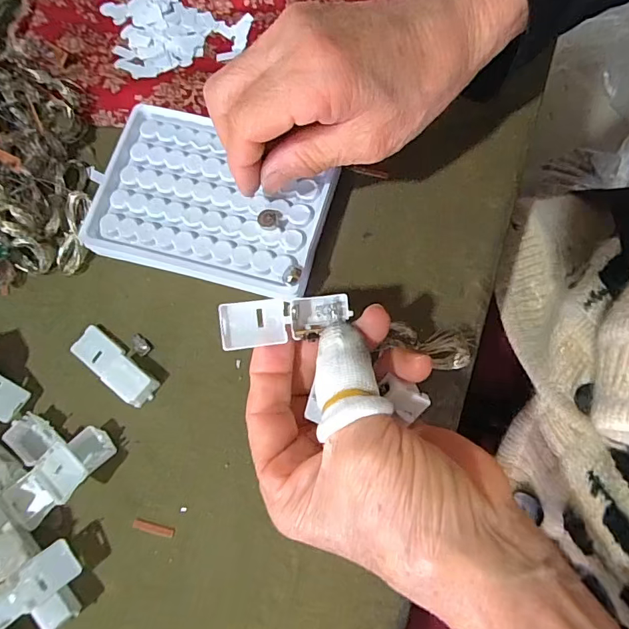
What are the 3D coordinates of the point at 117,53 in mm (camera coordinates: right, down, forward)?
(-134, -178, 308)

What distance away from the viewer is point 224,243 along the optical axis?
252mm

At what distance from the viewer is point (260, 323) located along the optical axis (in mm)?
192

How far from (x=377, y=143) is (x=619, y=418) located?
0.494 ft

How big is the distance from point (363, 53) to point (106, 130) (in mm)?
202

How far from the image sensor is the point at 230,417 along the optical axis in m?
0.247

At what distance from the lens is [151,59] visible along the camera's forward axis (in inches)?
11.92

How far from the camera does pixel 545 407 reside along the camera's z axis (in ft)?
0.852

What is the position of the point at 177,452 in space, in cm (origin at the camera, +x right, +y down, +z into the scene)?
(-7.4, 7.4, 24.3)

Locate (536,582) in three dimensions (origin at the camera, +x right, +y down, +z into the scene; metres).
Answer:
(0.077, 0.093, 0.156)

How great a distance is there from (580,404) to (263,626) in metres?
0.199

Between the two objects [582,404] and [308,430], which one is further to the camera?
[582,404]

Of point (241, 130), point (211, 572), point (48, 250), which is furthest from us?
point (48, 250)

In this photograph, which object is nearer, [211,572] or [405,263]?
[211,572]

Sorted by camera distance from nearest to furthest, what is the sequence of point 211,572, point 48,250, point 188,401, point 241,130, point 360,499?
1. point 360,499
2. point 241,130
3. point 211,572
4. point 188,401
5. point 48,250

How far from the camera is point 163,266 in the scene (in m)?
0.259

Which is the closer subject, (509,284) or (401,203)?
(401,203)

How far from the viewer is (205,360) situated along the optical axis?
0.256m

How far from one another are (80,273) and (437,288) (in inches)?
8.39

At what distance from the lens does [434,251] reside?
264 millimetres

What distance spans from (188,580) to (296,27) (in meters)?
0.255

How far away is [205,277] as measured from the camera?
0.255 meters

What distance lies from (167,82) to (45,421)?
22.1cm
